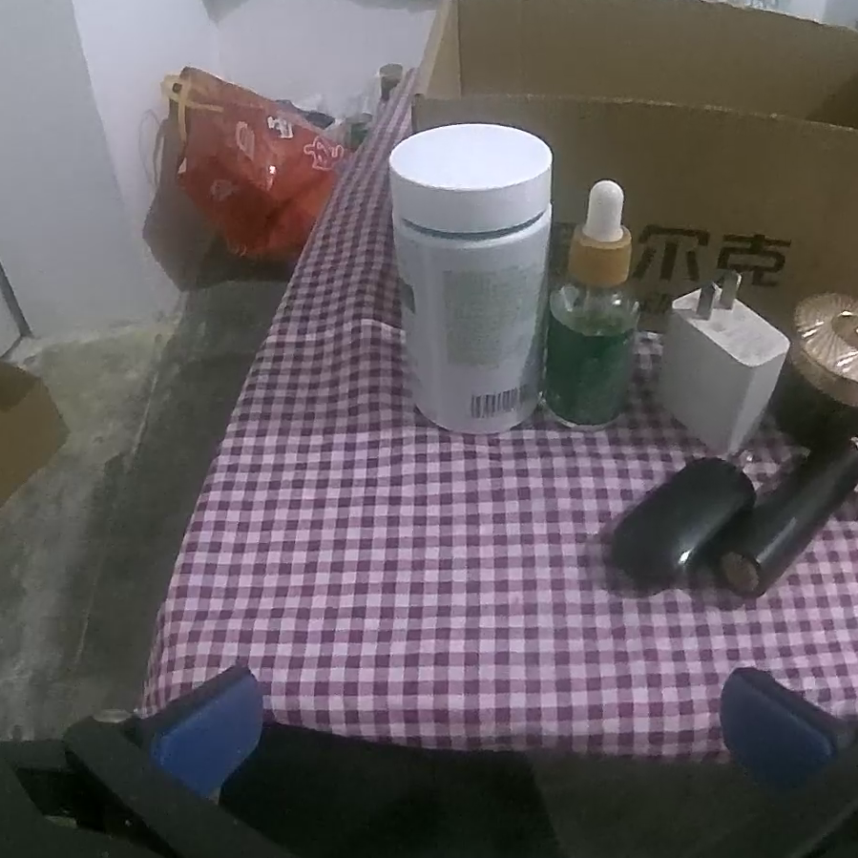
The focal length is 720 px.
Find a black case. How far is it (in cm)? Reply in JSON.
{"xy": [677, 521], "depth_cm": 23.5}
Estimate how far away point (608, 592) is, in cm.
23.7
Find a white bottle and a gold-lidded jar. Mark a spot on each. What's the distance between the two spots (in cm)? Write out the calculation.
White bottle: at (471, 278), depth ~ 22.0 cm
Gold-lidded jar: at (853, 364), depth ~ 24.9 cm
Difference across the image ~ 14.7 cm
Depth difference = 24.9 - 22.0 = 2.9 cm
Distance = sqrt(difference across the image**2 + depth difference**2) = sqrt(14.7**2 + 2.9**2) = 15.0 cm
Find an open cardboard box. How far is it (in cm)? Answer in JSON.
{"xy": [848, 240], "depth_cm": 27.7}
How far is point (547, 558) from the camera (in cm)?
24.6
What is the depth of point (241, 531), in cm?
25.1
